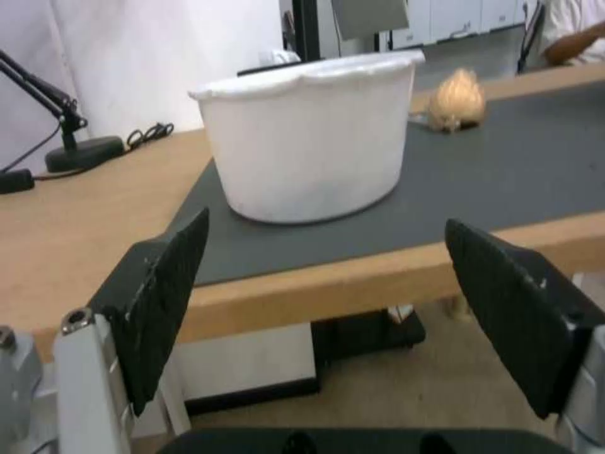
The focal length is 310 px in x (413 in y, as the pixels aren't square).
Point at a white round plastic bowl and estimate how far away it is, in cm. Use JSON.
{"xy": [309, 139], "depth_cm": 25.6}
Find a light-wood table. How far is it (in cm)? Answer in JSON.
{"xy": [82, 221], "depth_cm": 39.2}
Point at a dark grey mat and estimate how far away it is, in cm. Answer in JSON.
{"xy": [535, 164], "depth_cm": 34.1}
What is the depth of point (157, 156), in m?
0.630
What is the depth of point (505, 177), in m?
0.325
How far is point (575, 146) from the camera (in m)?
0.369
